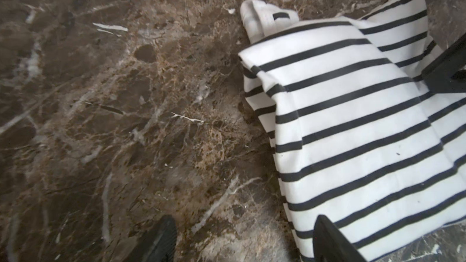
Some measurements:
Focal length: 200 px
| left or right the striped cloth @ column 384, row 157 | right |
| axial distance tip to the striped cloth @ column 384, row 157 | 5 centimeters |
